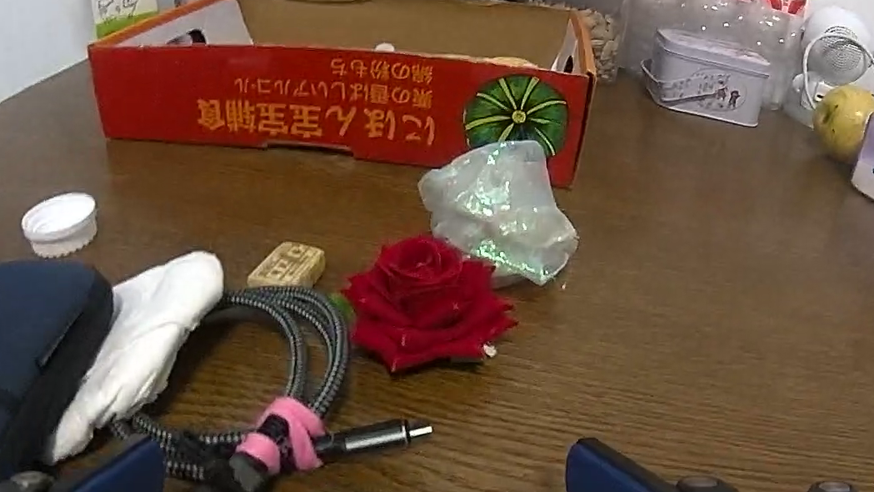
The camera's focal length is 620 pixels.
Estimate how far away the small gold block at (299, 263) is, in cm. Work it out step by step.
True size ≈ 2.8 cm
Edge pixels: (259, 264), (325, 263)
Apparent size = √((325 − 259)² + (264 − 263)²) = 66 px
Depth = focal length × true size ÷ apparent size = 620 × 2.8 ÷ 66 = 26.3 cm
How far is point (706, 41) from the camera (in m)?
0.472
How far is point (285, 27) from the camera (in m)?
0.556
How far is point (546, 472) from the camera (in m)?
0.189
